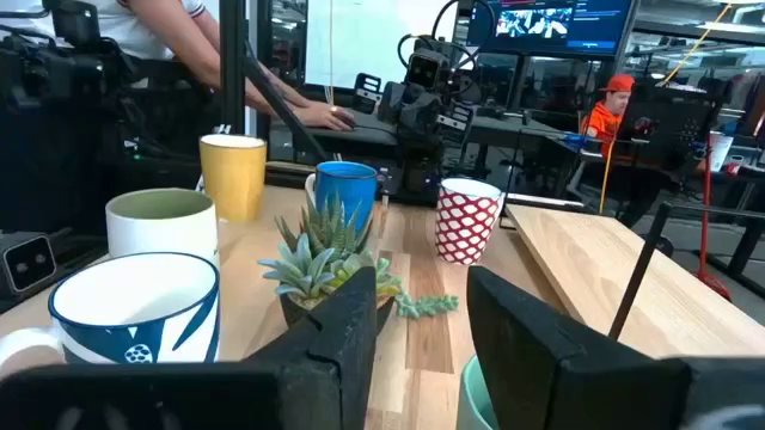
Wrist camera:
Question: At a constant speed, which of the blue mug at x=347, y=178 or the plant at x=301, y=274 would the camera reach later if heading straight for it?
Answer: the blue mug

Question: Which of the blue mug or the plant leaves more empty space between itself and the top of the image?
Answer: the plant

Question: Of the blue mug and the plant, is the blue mug the one that isn't nearer the camera?
Answer: yes

Question: Swiping the plant toward the gripper: left or right, from the camera's view?
Answer: right

Question: Turn the image a quarter turn counterclockwise. Which of the plant or the blue mug would then be further right?
Answer: the plant

